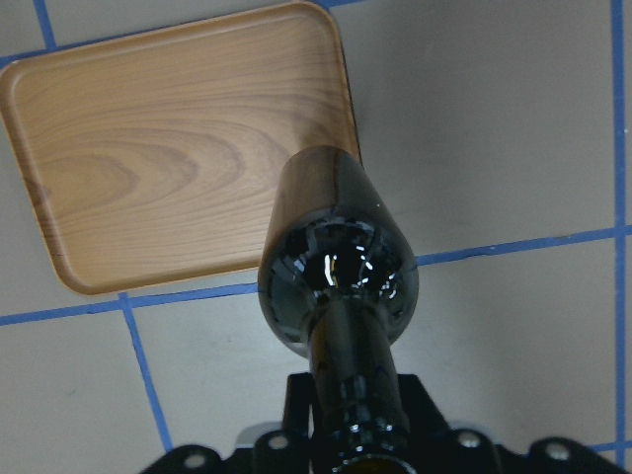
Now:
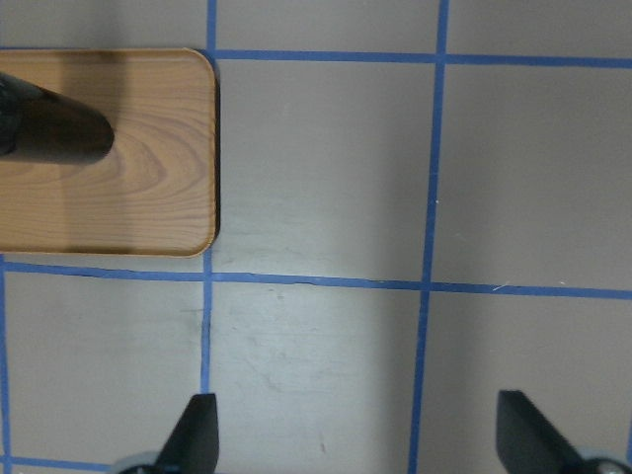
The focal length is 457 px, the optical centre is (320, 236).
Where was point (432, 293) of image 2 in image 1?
[628, 238]
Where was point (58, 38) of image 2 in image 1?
[130, 21]
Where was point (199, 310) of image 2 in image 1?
hidden
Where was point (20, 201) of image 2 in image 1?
[130, 228]
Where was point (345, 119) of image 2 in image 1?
[503, 51]
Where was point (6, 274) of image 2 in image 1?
[134, 310]
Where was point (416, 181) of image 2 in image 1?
[599, 110]
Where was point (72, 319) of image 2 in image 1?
[218, 345]
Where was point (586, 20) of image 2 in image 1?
out of view
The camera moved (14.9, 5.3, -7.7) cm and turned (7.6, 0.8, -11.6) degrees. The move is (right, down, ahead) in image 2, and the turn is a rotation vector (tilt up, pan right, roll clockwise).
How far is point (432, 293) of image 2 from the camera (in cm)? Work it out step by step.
Same point in image 1: (628, 238)
Lens distortion: small
Corrected for the turn = (628, 238) rotated by (-7.6, -0.8, 11.6) degrees = (612, 360)
Disparity in x = 612 − 432 = 180 px
Pixels from centre = 612 − 320 = 292 px
Depth = (focal length × move right − pixels from centre × move ahead) / disparity = (457 × 14.9 − 292 × (-7.7)) / 180 = (6809.3 − (-2248.4)) / 180 = 9057.7 / 180 = 50.3 cm
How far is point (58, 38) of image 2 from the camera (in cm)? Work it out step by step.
Same point in image 1: (130, 21)
Lens distortion: small
Corrected for the turn = (130, 21) rotated by (-7.6, -0.8, 11.6) degrees = (172, 58)
Disparity in x = 172 − 58 = 114 px
Pixels from centre = 172 − 320 = -148 px
Depth = (focal length × move right − pixels from centre × move ahead) / disparity = (457 × 14.9 − (-148) × (-7.7)) / 114 = (6809.3 − 1139.6) / 114 = 5669.7 / 114 = 49.7 cm
